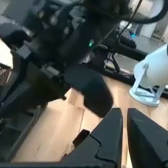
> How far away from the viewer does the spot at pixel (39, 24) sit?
24.1 cm
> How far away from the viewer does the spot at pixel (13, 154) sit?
31.3 cm
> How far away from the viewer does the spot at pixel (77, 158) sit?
6.1 cm
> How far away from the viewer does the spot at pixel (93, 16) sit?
23.7 cm
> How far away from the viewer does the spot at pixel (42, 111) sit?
43.1 cm
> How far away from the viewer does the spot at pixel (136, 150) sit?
8.2 cm
